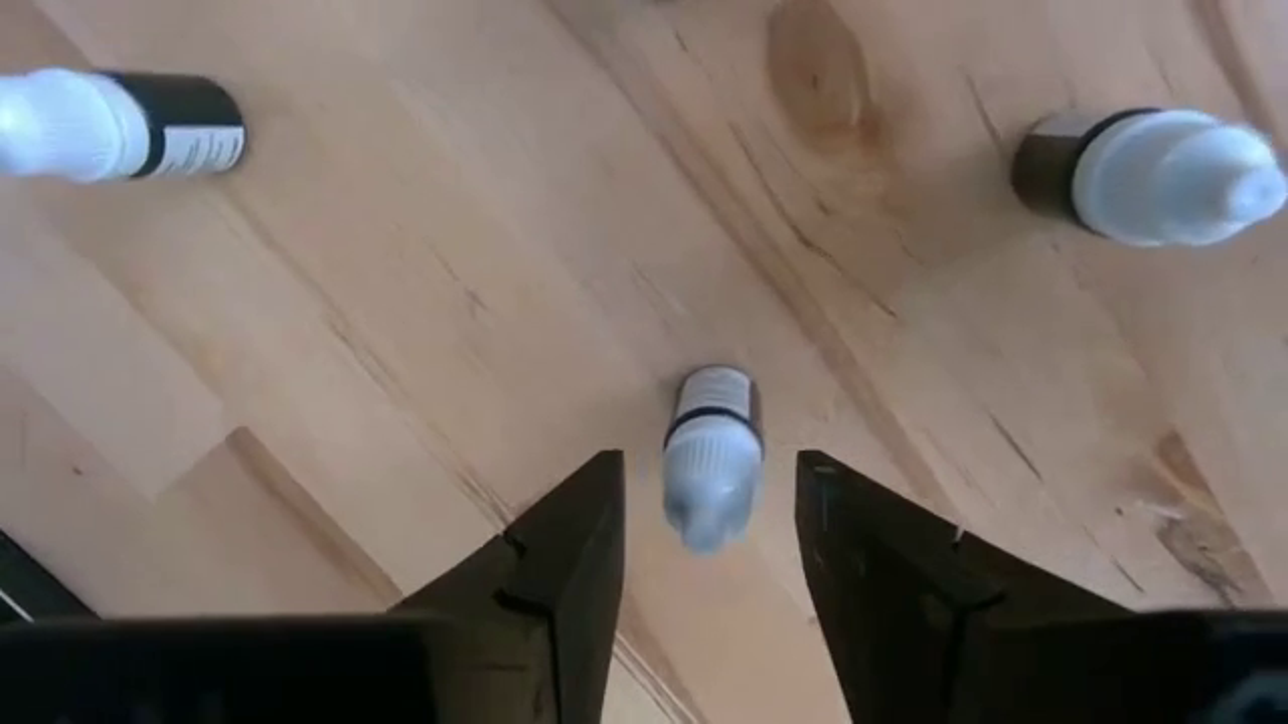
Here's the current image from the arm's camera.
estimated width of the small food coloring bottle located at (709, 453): 1.7 cm
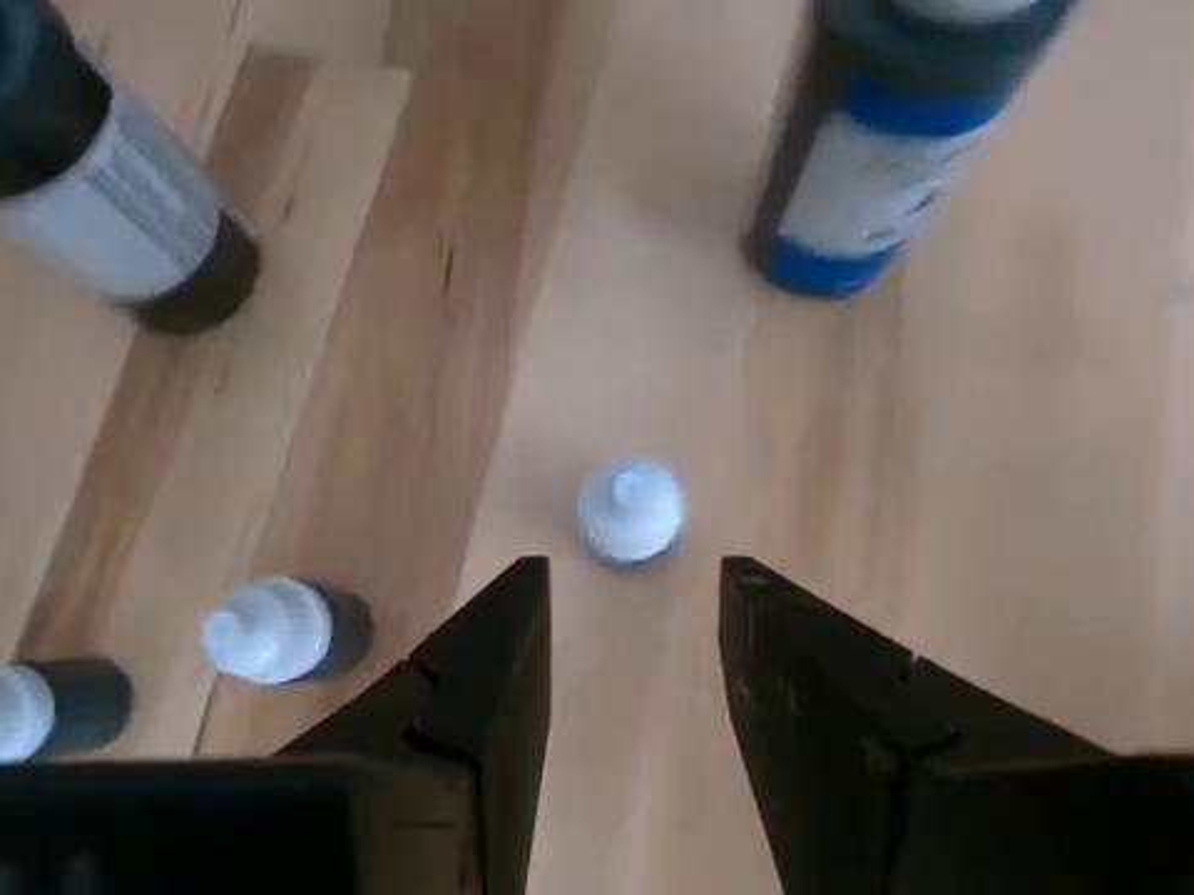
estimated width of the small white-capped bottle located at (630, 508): 1.7 cm
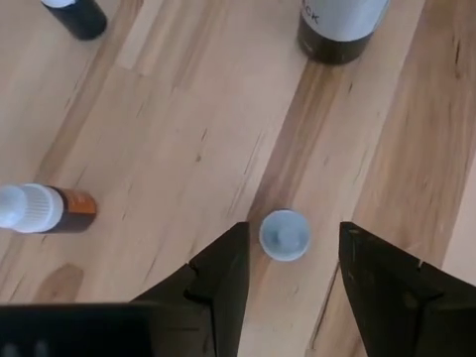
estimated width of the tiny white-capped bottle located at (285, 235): 1.7 cm
